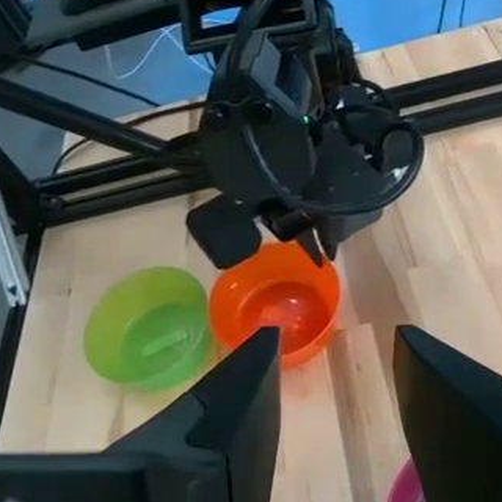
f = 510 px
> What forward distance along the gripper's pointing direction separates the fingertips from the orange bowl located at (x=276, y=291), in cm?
35.7 centimetres
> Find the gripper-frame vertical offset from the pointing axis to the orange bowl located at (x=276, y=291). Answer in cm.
down 14.7 centimetres
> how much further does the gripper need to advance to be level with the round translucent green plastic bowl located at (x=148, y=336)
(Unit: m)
0.341 metres
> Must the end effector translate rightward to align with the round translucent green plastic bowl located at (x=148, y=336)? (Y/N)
N
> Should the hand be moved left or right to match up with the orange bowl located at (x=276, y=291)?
left
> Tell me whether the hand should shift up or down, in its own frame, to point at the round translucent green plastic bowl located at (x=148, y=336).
down
